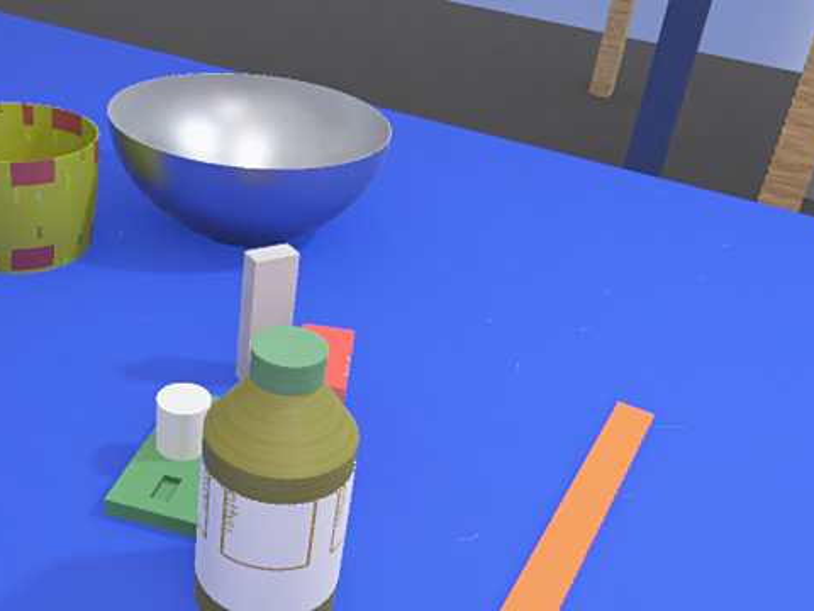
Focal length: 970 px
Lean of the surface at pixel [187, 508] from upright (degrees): 90°
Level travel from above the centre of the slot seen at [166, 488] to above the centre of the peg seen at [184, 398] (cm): 3.5 centimeters
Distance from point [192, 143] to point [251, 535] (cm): 48.6 centimeters
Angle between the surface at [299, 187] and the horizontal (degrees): 79°
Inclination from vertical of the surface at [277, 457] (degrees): 36°
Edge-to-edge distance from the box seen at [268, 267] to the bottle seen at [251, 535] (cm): 12.6 centimeters
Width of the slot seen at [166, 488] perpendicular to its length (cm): 1.0 centimeters
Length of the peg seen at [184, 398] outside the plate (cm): 2.9 centimeters
